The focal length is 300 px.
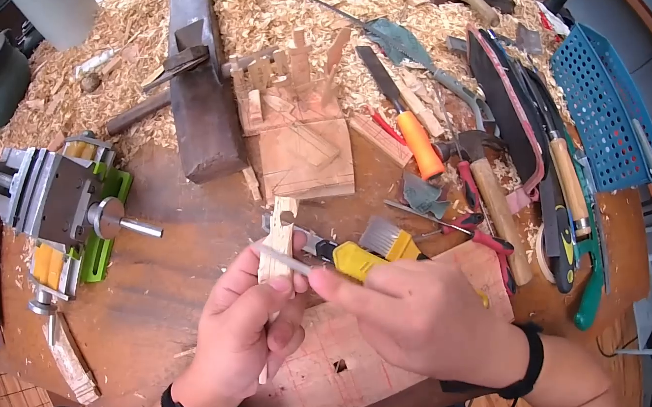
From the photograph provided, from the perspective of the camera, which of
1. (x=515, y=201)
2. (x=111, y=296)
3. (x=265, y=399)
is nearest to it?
(x=265, y=399)

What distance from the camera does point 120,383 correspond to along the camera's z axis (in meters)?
0.241

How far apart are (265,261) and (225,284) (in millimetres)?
34

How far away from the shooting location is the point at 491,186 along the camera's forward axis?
30.7 centimetres

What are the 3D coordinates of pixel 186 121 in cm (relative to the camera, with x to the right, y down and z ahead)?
(-13.9, -8.7, 27.7)

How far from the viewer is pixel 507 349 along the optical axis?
7.19 inches

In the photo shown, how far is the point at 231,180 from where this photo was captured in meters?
0.304

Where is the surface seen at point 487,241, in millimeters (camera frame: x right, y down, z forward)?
(171, 37, 285)

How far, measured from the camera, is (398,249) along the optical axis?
0.932 ft

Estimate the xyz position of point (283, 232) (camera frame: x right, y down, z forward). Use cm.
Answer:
(-3.0, 2.1, 21.5)

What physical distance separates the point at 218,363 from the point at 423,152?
10.77 inches

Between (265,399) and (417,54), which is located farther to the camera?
(417,54)

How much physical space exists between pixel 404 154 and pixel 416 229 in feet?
0.265

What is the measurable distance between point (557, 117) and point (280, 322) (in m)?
0.470

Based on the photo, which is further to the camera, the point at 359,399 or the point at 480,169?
the point at 480,169

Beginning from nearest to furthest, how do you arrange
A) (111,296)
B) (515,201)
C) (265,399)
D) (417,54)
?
(265,399) < (111,296) < (515,201) < (417,54)

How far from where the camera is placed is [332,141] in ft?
1.031

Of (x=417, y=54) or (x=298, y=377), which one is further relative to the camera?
(x=417, y=54)

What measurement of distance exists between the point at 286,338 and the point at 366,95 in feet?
0.918

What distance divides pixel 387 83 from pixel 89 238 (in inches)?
15.31

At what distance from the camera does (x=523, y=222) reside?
1.053 ft

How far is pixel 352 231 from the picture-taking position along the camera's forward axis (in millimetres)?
303

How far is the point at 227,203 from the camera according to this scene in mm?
302
